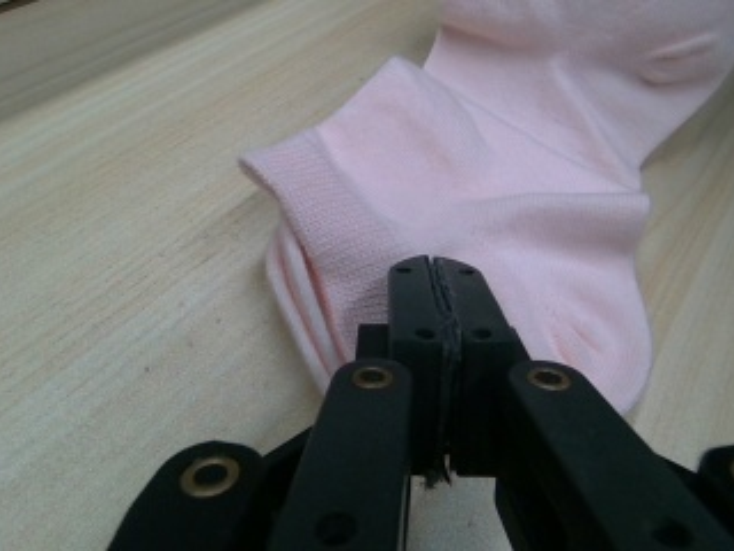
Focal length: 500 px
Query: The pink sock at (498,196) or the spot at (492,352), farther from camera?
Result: The pink sock at (498,196) is deeper.
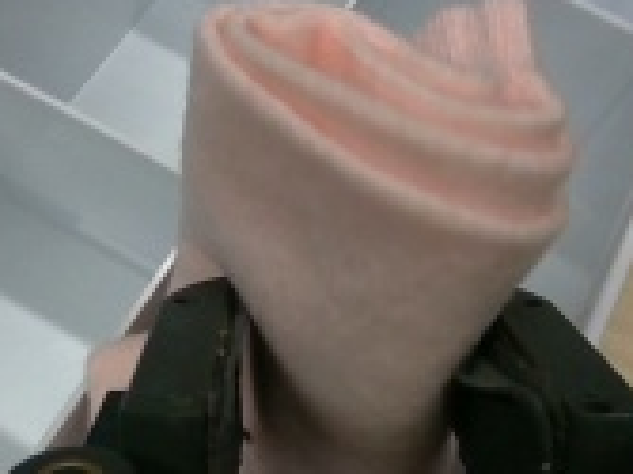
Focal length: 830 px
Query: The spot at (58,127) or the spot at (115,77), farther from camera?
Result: The spot at (115,77) is deeper.
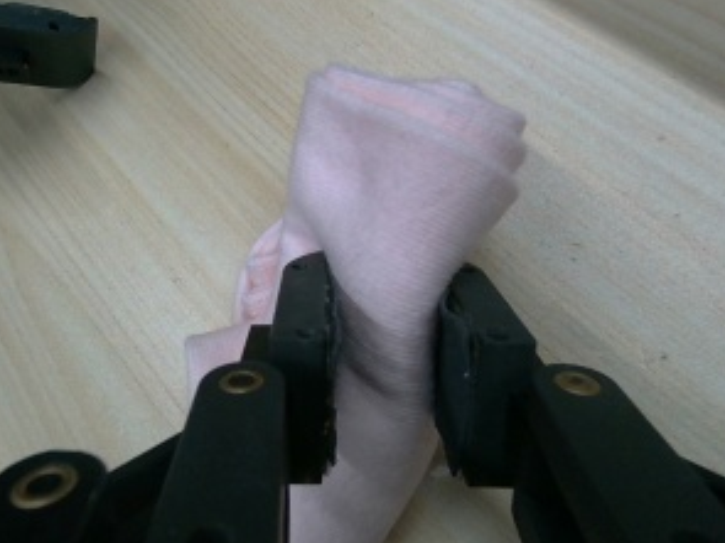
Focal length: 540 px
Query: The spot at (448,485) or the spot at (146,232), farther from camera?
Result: The spot at (146,232) is deeper.
